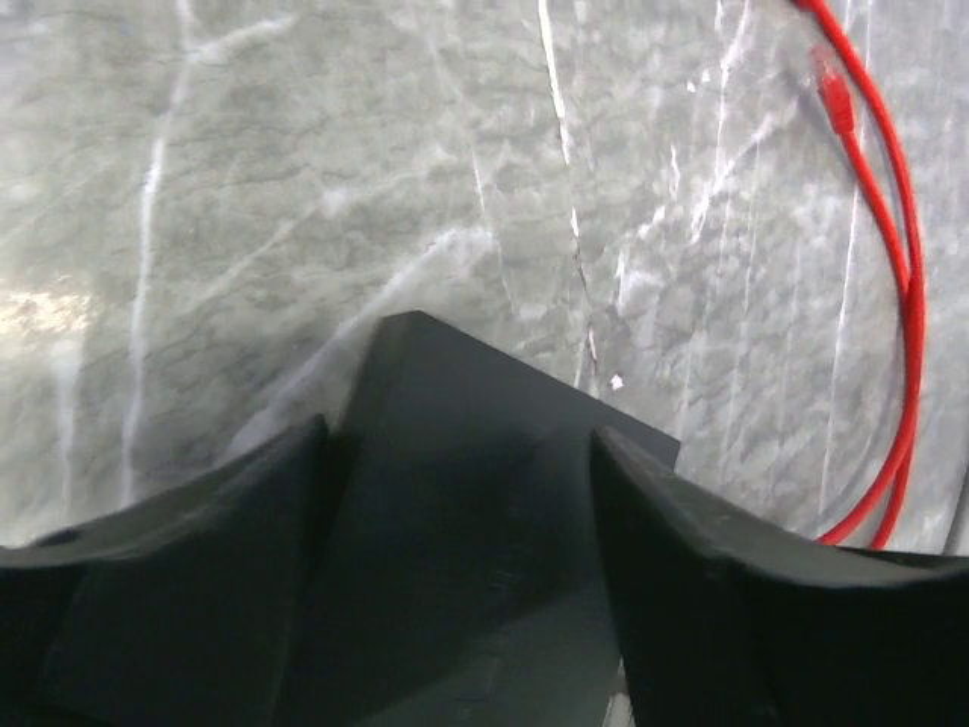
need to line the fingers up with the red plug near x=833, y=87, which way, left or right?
Right.
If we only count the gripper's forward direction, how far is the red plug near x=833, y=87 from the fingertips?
~19.5 centimeters.
